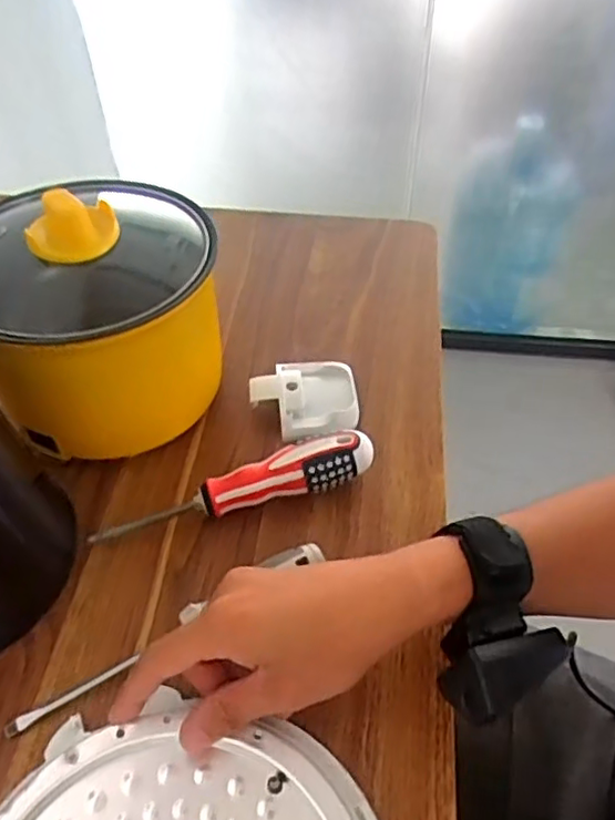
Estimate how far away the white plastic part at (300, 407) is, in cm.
50.9
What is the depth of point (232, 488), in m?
0.424
